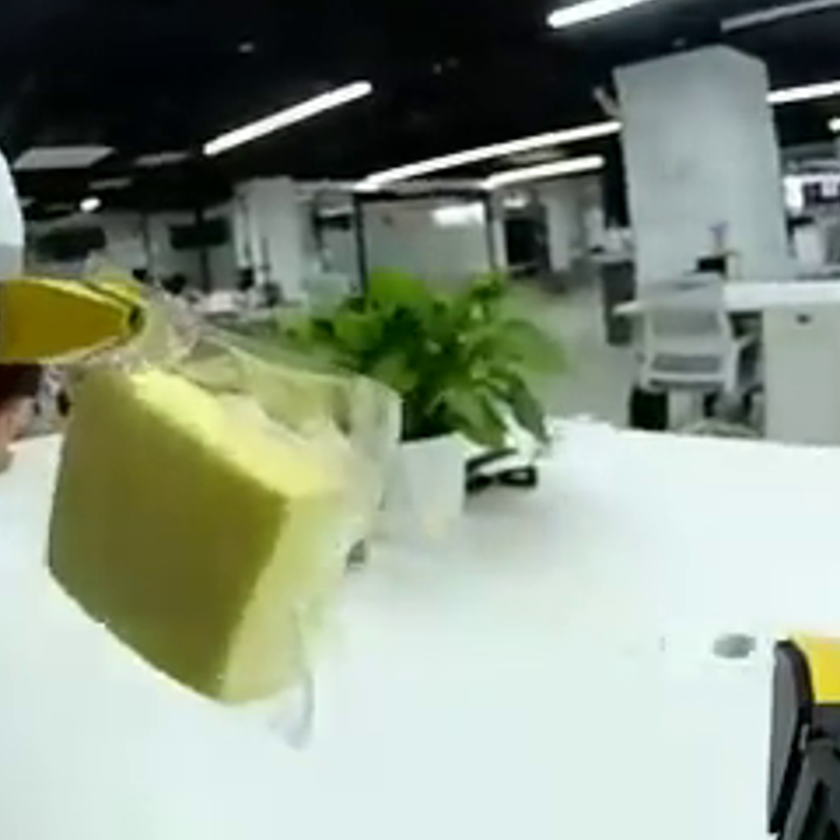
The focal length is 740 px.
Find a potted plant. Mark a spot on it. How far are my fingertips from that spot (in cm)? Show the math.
Where the fingertips would meet: pixel (395, 632), depth: about 12.8 cm
Potted plant: pixel (456, 351), depth: about 80.6 cm
Ahead = object depth - fingertip depth = 80.6 - 12.8 = 67.8 cm
Right of the fingertips: about 12.4 cm
Down from the fingertips: about -3.2 cm
Total distance = sqrt(ahead^2 + right^2 + down^2) = sqrt(67.8^2 + 12.4^2 + (-3.2)^2) = 69.0 cm
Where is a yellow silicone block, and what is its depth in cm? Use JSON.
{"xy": [201, 516], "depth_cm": 17.0}
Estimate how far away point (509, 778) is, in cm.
40.2
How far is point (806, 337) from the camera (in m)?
2.569
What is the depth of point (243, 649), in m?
0.165
